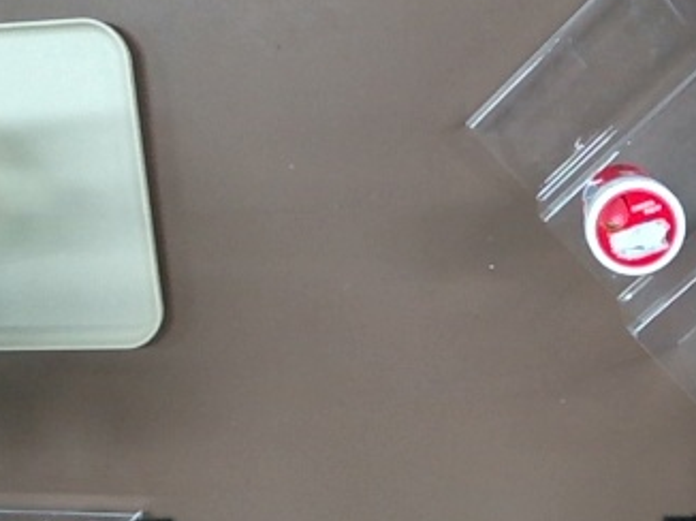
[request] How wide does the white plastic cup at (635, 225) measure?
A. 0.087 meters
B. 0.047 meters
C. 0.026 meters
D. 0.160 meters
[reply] B. 0.047 meters
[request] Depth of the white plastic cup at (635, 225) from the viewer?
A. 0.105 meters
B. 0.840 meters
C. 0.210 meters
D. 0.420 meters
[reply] D. 0.420 meters
